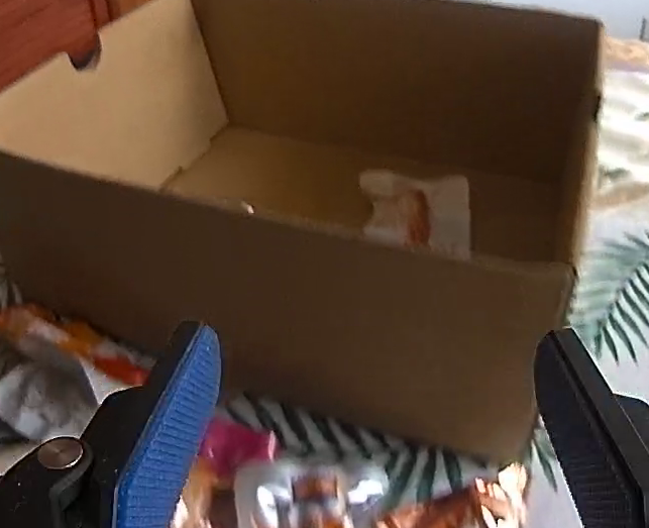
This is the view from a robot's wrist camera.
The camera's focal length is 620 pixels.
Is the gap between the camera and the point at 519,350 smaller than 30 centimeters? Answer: Yes
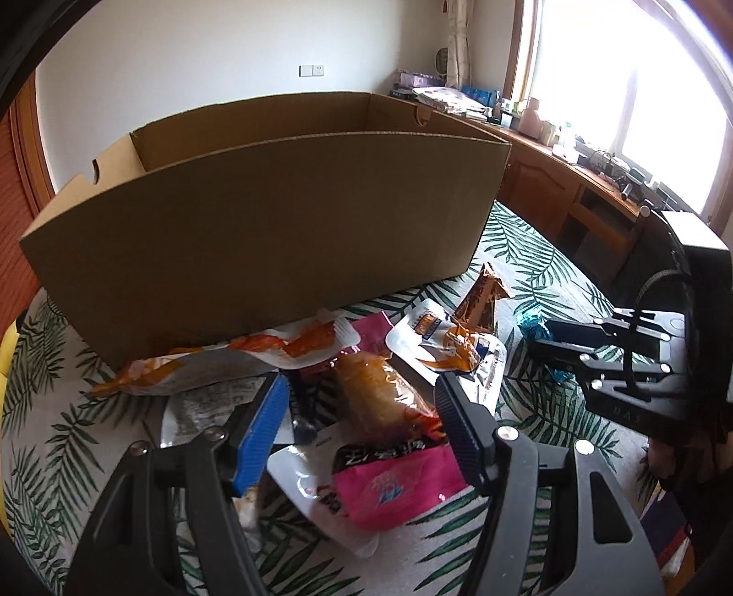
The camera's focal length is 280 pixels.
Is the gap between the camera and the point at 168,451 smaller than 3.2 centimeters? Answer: No
